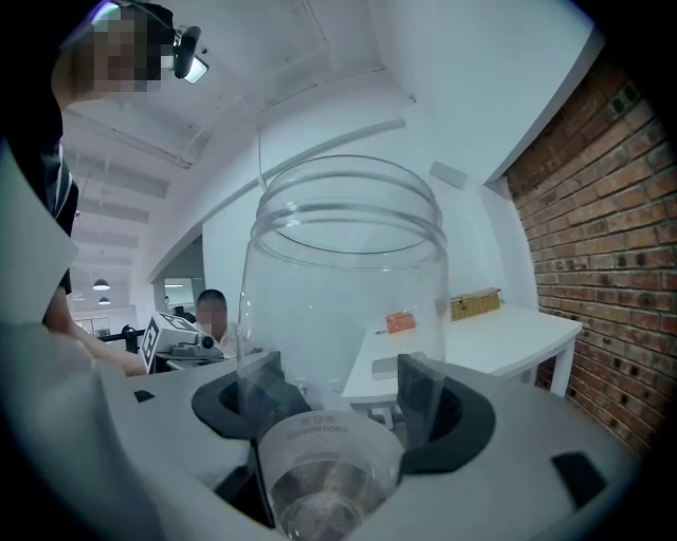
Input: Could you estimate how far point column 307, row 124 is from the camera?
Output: That's 108.6 centimetres.
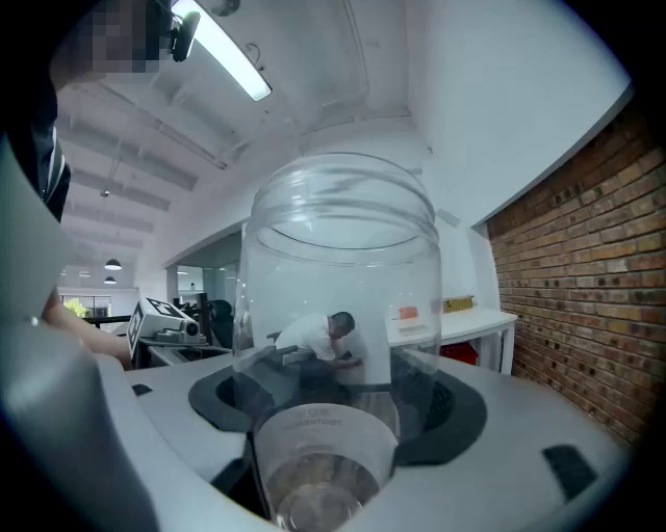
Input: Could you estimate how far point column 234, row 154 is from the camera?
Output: That's 201.6 centimetres.
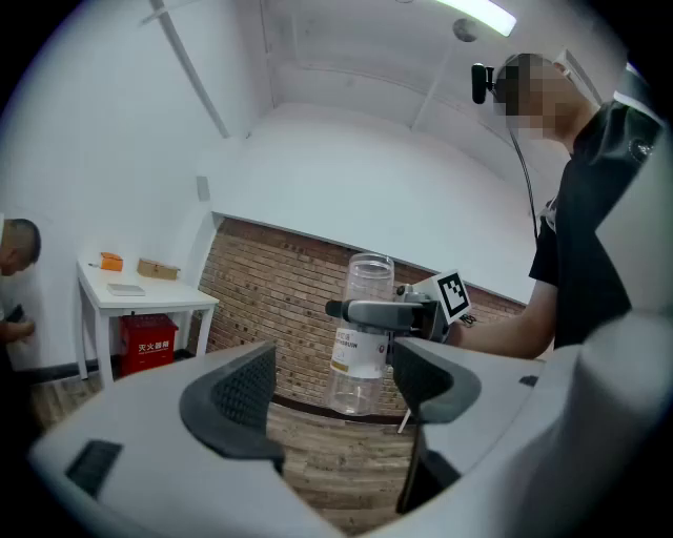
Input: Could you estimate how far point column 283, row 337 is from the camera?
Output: That's 116.4 centimetres.
